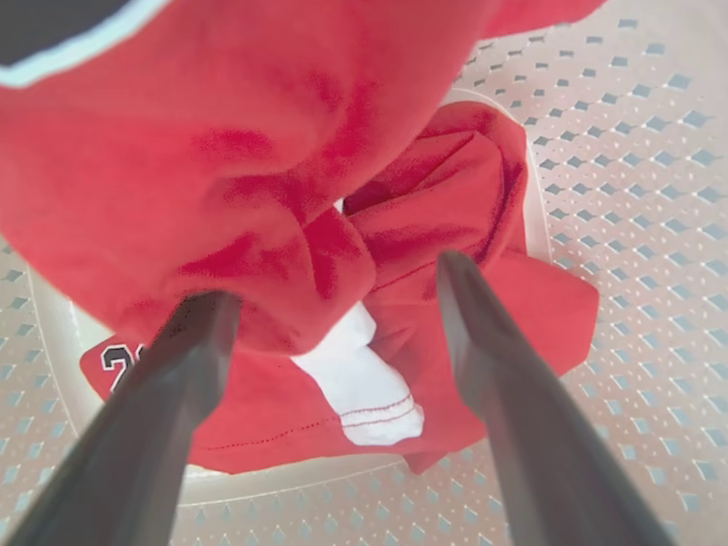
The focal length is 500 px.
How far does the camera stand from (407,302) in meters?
0.193

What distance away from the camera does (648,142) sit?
0.586ft

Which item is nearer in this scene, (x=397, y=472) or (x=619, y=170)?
(x=619, y=170)

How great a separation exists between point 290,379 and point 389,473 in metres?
0.107

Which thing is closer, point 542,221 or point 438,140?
point 438,140

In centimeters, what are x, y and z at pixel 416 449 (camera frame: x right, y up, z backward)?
(2.4, -8.0, -23.6)

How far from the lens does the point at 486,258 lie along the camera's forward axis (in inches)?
7.46

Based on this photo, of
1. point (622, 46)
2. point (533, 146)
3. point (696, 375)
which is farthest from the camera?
point (533, 146)

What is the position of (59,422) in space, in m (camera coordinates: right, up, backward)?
(-0.143, -0.071, -0.238)

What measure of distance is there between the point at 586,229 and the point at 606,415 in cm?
8.7

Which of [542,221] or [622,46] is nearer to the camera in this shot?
[622,46]

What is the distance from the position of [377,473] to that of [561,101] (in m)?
0.201

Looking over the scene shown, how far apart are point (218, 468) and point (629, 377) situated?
185mm

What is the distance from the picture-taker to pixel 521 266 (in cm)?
22.6

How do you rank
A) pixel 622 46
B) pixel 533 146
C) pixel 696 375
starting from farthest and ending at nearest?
pixel 533 146 → pixel 696 375 → pixel 622 46

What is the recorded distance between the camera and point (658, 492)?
205 millimetres

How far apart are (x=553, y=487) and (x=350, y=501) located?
0.216m

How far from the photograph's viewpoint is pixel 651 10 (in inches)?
5.28

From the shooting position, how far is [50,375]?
0.237 metres

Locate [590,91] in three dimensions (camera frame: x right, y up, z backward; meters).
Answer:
(0.083, 0.067, -0.183)

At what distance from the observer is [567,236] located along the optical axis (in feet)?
0.795

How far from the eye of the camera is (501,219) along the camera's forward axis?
0.191 meters

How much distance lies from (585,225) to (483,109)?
7.1 cm
